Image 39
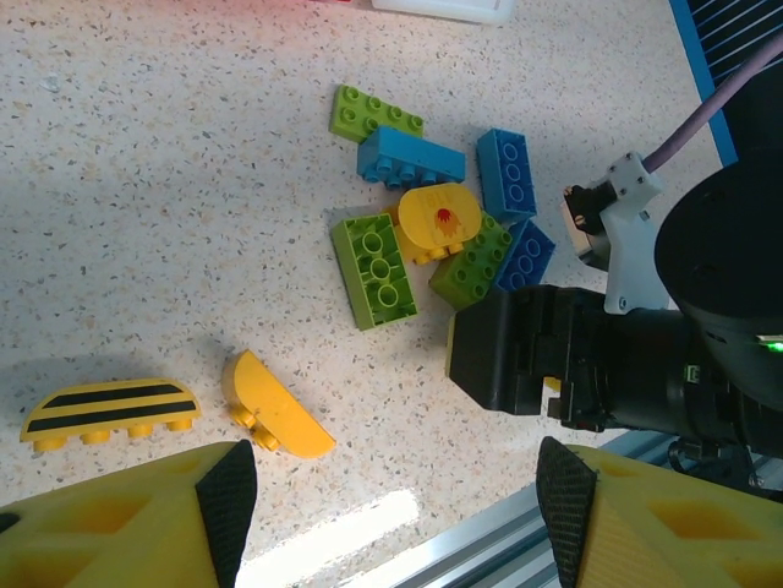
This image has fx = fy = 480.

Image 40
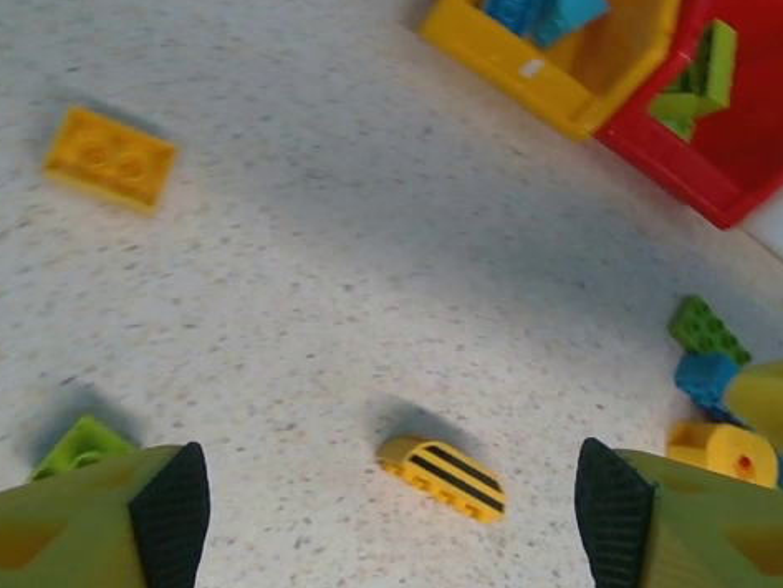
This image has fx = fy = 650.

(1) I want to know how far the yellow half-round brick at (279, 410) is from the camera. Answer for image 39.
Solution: Estimated at 0.222 m.
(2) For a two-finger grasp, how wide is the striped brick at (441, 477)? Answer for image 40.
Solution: I'd estimate 0.025 m.
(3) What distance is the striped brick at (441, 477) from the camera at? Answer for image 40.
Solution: Looks like 0.305 m.
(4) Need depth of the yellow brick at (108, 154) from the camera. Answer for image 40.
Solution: I'd say 0.277 m.
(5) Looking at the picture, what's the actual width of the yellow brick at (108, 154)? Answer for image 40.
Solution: roughly 0.032 m
